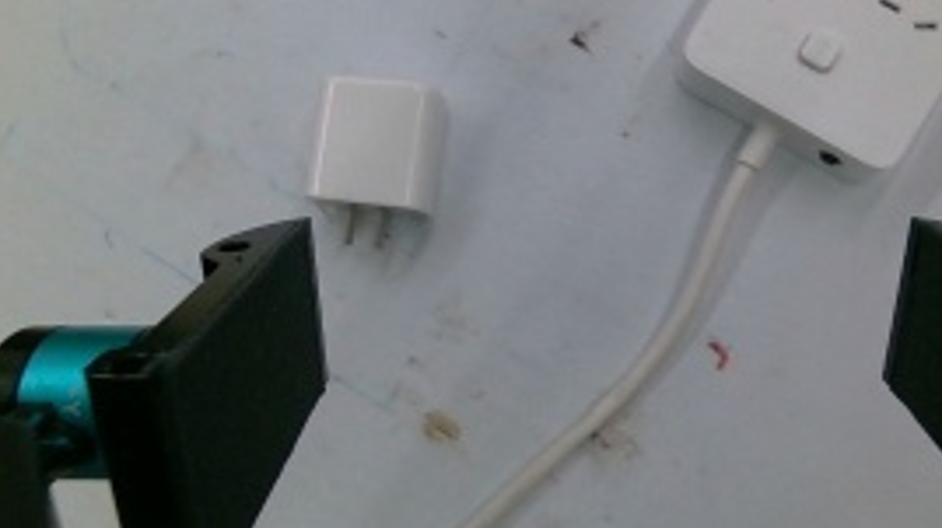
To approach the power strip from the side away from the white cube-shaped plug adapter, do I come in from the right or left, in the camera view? right
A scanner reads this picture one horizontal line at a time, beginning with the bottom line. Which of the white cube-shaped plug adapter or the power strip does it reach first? the white cube-shaped plug adapter
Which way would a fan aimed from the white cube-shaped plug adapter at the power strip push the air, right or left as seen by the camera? right
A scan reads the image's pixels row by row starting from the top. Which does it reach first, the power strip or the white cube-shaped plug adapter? the power strip
